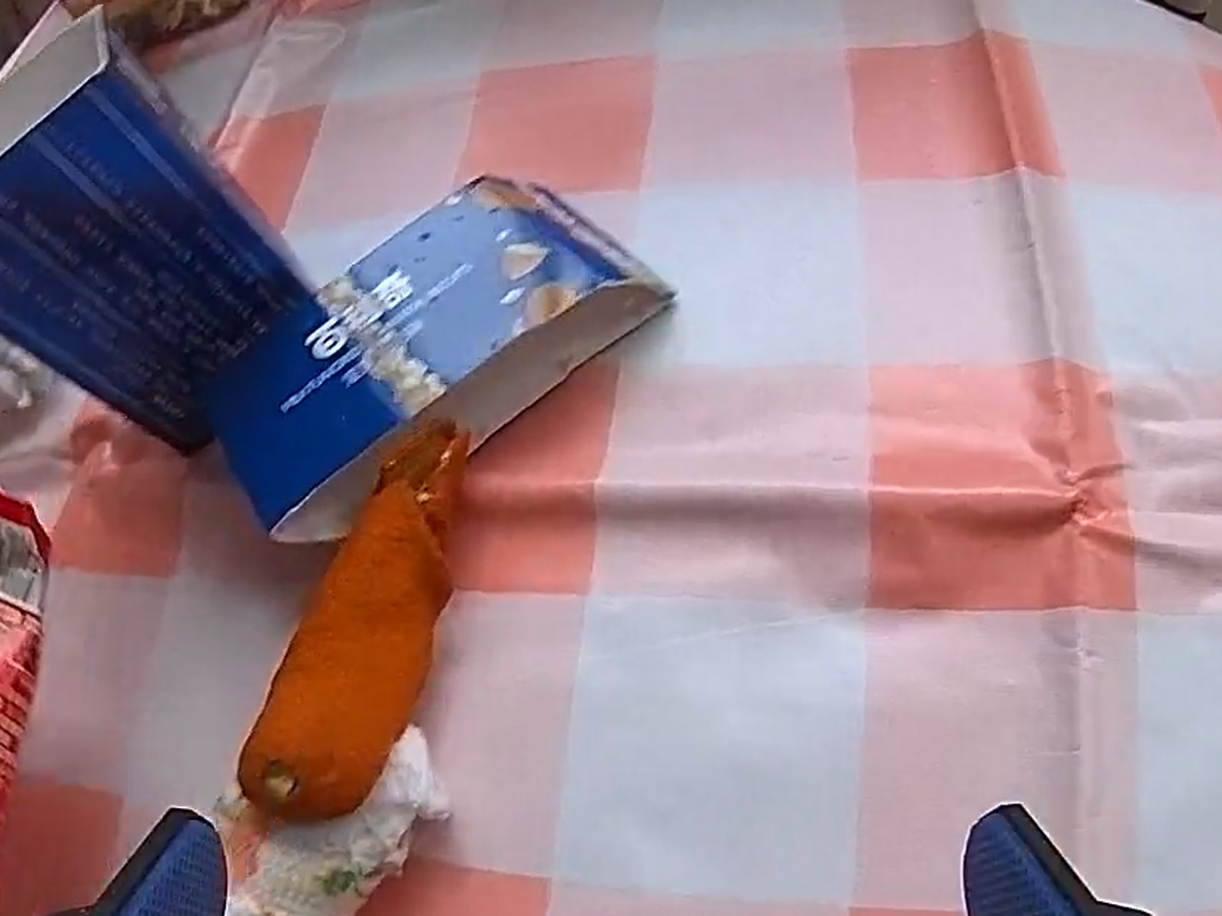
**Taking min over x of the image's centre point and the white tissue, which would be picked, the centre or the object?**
The object.

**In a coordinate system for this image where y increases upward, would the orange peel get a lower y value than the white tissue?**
No.

